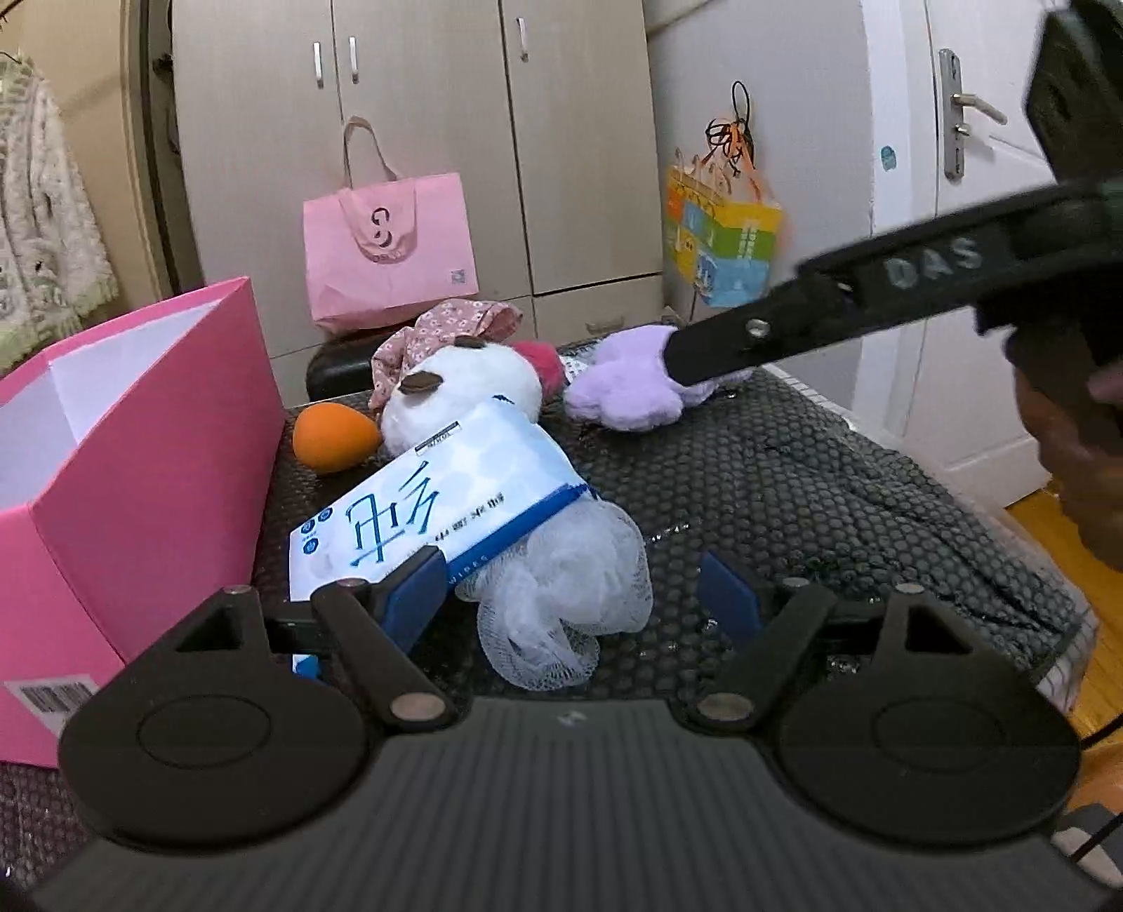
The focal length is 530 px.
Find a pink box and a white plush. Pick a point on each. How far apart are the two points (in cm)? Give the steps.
Pink box: at (142, 432), depth ≈ 13.0 cm
White plush: at (474, 374), depth ≈ 23.2 cm
Difference in the image plane ≈ 10.1 cm
Depth difference = 23.2 - 13.0 = 10.2 cm
Straight-line distance = √(difference in the image plane² + depth difference²) = √(10.1² + 10.2²) = 14.4 cm
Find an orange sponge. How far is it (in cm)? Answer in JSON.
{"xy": [333, 438], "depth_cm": 26.5}
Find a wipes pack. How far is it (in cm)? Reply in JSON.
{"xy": [474, 489], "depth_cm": 17.6}
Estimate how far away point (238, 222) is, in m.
0.84
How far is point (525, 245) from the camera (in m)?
1.10
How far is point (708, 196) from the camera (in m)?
0.81
